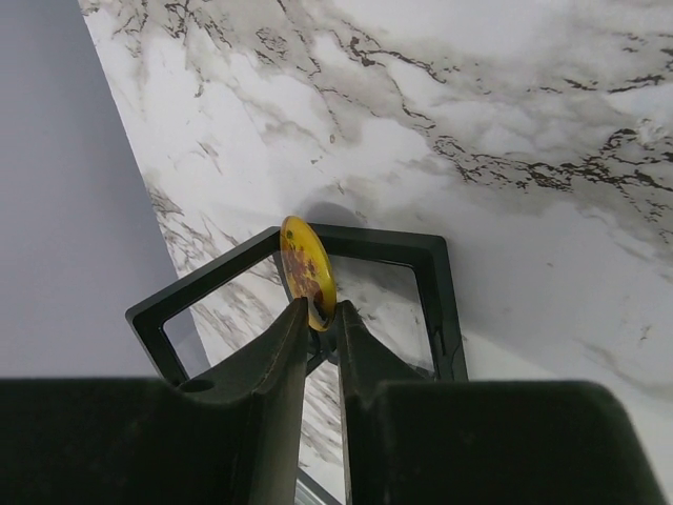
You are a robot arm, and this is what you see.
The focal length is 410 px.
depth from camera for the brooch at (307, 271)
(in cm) 15.0
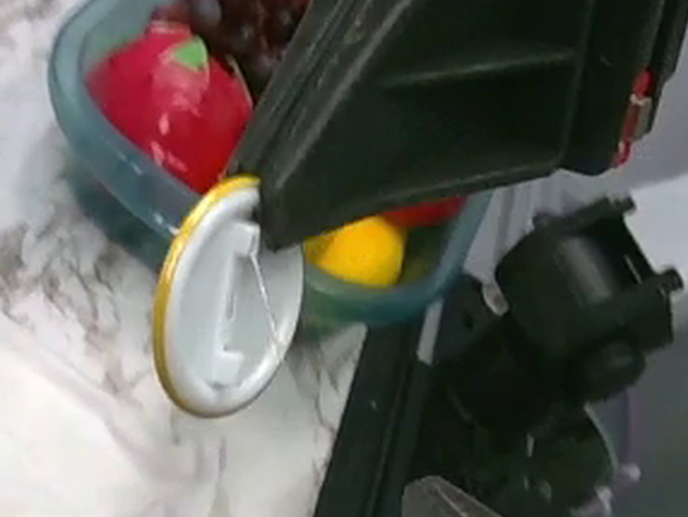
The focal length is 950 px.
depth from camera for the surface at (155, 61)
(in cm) 50.1
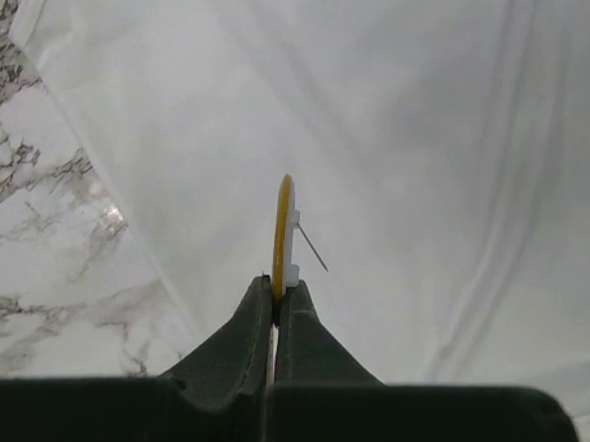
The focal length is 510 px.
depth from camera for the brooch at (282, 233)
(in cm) 12.9
